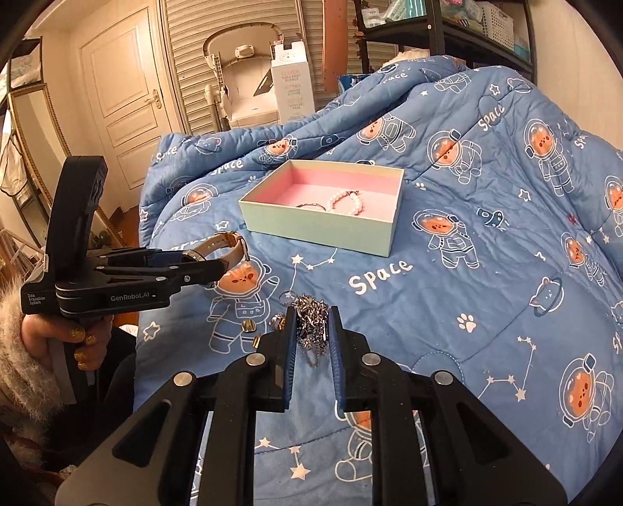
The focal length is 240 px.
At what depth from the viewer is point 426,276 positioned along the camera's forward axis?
237 millimetres

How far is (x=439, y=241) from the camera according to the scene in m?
0.274

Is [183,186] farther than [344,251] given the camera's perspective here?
Yes

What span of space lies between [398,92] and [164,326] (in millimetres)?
570

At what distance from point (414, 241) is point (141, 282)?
0.283m

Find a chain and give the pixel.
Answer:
(311,323)

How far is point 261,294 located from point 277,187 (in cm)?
20.9

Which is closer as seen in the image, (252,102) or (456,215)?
(456,215)

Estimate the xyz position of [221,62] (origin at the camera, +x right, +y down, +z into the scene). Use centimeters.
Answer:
(-52.9, -112.1, 101.8)

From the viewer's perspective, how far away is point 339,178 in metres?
0.388

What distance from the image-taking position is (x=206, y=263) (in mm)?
187

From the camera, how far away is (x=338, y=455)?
12.4 centimetres

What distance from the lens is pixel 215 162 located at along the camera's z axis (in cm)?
46.0

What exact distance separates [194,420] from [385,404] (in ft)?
0.177

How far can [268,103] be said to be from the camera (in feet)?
3.950

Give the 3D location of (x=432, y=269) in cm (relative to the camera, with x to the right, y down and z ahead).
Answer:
(13.5, 2.0, 24.3)

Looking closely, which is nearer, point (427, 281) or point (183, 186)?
point (427, 281)

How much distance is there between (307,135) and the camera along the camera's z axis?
1.476ft
